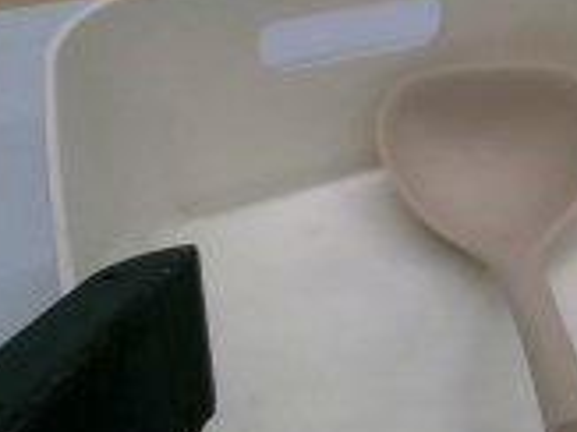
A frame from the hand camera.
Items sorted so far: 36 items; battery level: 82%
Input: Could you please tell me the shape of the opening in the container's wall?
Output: It is a long slot with rounded ends.
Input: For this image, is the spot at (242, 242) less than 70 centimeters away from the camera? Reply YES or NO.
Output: YES
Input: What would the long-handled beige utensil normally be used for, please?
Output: Serving or scooping food
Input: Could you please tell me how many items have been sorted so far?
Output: So far, 36 items have been sorted.
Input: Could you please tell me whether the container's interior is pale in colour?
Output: Yes, it is pale.
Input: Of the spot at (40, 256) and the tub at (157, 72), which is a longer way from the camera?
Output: The spot at (40, 256)
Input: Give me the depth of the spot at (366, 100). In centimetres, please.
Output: 30.2 centimeters
